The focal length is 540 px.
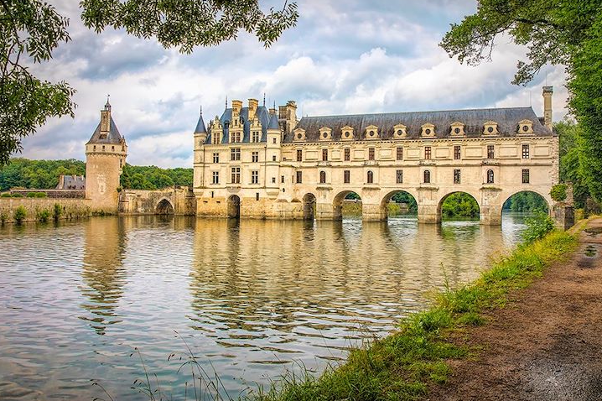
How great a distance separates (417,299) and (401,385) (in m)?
7.68

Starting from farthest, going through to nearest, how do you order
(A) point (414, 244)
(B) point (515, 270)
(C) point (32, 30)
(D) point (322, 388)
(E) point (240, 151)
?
(E) point (240, 151)
(A) point (414, 244)
(B) point (515, 270)
(C) point (32, 30)
(D) point (322, 388)

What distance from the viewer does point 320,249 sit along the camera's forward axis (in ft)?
84.3

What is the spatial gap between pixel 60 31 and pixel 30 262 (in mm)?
14336

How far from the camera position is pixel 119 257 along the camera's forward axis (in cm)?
2149

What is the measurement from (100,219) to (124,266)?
1568 inches

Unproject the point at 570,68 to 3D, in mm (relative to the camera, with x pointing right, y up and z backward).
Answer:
(10213, 5003, -20205)

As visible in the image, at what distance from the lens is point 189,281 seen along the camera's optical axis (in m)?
16.0

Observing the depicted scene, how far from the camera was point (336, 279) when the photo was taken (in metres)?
16.3

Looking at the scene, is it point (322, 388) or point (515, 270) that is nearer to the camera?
point (322, 388)

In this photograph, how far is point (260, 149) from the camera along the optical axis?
185 ft

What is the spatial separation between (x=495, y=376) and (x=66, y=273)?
570 inches

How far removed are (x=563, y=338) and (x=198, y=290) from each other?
374 inches

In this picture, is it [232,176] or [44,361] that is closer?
[44,361]

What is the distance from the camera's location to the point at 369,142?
52.7 meters

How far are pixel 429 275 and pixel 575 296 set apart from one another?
6910 millimetres

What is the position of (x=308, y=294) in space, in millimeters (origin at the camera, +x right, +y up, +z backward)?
(205, -2423, -13747)

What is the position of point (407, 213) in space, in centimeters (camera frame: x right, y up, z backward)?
(1589, -193, -7944)

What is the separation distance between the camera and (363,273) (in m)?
17.6

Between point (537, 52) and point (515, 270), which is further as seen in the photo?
point (537, 52)

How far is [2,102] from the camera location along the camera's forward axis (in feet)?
25.1

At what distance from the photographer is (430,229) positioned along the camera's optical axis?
4248 centimetres

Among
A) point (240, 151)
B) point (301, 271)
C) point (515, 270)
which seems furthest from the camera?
point (240, 151)
